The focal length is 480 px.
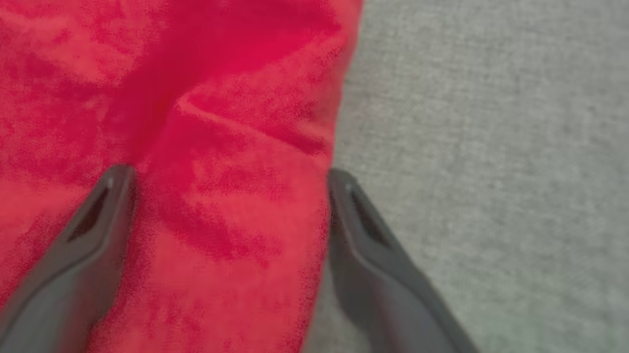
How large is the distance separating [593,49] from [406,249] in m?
0.074

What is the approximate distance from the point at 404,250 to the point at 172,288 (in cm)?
4.1

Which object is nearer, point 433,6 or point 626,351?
point 626,351

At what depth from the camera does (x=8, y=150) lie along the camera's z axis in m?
0.090

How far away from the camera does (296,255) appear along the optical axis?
0.085 meters

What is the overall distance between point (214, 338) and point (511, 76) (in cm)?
9.0

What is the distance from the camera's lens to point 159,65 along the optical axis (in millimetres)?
100

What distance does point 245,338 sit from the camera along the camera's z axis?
7.7cm

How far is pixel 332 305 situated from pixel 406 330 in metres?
0.017

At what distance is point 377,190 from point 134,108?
5.5 cm

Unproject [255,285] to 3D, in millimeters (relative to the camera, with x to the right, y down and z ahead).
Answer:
(-10, 19, 81)

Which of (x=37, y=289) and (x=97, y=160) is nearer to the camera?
(x=37, y=289)

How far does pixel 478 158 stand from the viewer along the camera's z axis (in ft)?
0.344

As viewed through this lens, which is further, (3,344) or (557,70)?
(557,70)

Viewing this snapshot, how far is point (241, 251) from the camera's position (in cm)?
8.4

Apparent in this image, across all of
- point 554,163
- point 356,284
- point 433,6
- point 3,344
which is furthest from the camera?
point 433,6

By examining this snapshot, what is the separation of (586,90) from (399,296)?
73mm

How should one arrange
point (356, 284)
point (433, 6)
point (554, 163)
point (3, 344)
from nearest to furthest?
point (3, 344), point (356, 284), point (554, 163), point (433, 6)

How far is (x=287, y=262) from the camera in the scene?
0.084 meters

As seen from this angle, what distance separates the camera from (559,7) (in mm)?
134

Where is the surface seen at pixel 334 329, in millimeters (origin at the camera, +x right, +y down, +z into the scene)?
(3, 27, 85)

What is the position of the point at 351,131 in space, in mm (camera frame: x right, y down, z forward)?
(8, -10, 107)

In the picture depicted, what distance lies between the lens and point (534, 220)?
98 millimetres
